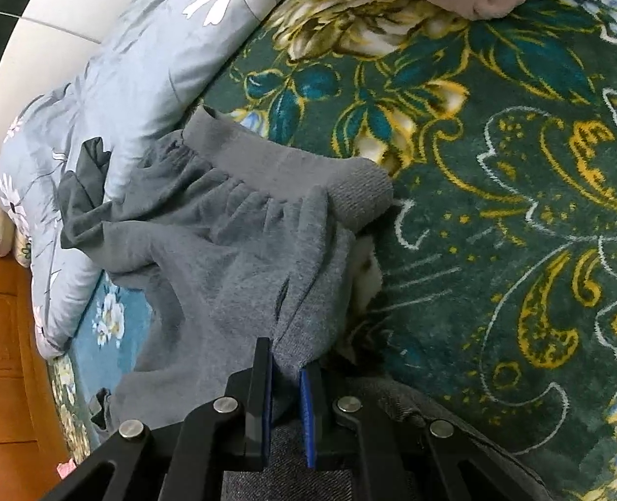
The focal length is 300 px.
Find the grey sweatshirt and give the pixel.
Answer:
[233,246]

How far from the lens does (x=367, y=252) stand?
18.5 centimetres

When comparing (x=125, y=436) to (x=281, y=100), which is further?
(x=281, y=100)

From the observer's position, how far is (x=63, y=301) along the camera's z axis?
47.3 centimetres

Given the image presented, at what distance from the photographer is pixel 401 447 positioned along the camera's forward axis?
0.064 meters

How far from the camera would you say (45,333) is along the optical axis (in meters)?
0.532

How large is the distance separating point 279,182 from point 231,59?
0.213 meters

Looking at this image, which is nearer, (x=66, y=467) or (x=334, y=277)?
(x=334, y=277)

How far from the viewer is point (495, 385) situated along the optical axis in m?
0.132

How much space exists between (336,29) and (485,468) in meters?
0.303

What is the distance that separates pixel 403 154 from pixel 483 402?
0.155 metres

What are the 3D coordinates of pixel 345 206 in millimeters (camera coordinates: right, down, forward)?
(19, -23, 157)

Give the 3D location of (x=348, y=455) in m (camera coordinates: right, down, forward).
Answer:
(0.011, 0.051, 0.063)

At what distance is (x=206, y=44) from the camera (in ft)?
0.917

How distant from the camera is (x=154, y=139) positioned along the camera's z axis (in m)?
0.333

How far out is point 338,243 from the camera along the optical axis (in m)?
0.143

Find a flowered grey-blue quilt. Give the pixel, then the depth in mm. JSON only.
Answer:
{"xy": [125, 78], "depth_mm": 429}

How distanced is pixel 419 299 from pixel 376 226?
0.169 ft

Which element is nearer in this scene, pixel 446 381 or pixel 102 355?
pixel 446 381
